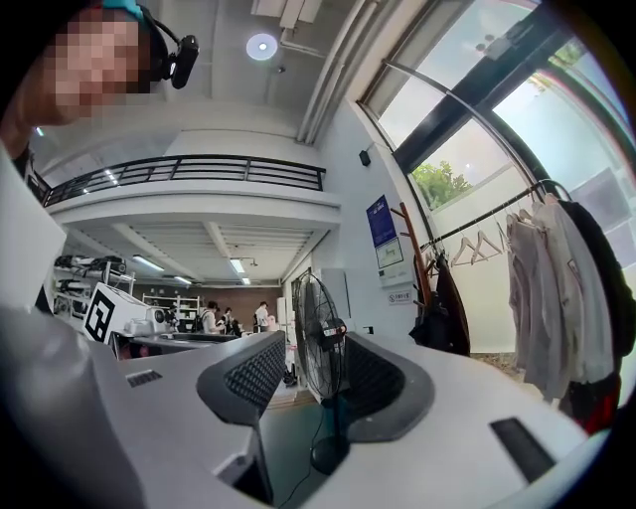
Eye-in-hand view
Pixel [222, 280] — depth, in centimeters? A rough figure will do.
approximately 500 cm
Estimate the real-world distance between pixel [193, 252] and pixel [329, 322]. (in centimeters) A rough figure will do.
approximately 371 cm
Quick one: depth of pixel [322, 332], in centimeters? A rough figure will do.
approximately 88 cm
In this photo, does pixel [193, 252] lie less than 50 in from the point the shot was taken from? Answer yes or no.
no
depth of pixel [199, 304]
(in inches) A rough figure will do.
approximately 176 in
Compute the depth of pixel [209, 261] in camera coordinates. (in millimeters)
approximately 3572 mm
